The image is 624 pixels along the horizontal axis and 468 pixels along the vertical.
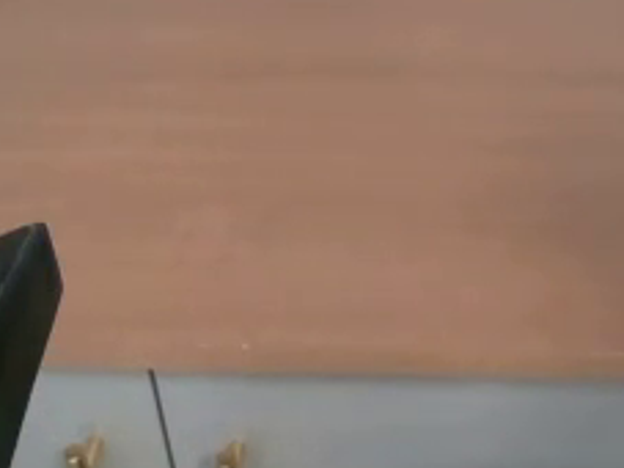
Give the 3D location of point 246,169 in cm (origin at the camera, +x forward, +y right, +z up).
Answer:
(53.0, -3.9, 3.7)

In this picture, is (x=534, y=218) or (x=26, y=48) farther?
(x=26, y=48)

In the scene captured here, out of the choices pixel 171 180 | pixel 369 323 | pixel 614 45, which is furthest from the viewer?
pixel 614 45

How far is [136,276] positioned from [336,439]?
13.5 cm

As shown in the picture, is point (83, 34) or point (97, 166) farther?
point (83, 34)

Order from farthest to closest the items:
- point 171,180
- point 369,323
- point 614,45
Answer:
point 614,45 > point 171,180 > point 369,323

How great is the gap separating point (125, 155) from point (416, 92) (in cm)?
19.5

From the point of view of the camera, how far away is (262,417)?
454mm

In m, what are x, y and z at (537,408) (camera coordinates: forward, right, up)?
(0.433, 0.111, -0.086)

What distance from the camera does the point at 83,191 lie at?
20.31 inches

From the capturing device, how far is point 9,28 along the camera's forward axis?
686 millimetres

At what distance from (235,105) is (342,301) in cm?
20.1

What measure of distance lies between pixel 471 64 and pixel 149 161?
9.34 inches

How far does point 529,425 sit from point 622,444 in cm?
5.3

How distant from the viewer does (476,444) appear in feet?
1.514

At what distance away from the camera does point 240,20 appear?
27.04 inches

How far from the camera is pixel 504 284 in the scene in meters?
0.444

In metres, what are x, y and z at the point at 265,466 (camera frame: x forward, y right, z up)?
(0.489, -0.026, -0.130)

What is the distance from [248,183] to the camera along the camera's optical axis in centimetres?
51.7

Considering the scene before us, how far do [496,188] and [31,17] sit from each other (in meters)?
0.398

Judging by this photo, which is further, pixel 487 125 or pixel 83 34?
pixel 83 34

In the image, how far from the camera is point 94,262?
1.524 ft

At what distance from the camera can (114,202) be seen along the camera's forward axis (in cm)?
50.6
